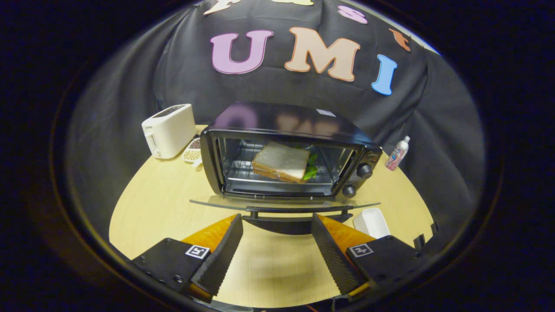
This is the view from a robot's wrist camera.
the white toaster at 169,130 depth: 35.7 cm.
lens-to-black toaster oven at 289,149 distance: 34.1 cm.
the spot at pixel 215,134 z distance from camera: 20.5 cm.
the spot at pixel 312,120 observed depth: 29.7 cm.
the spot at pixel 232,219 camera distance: 12.3 cm.
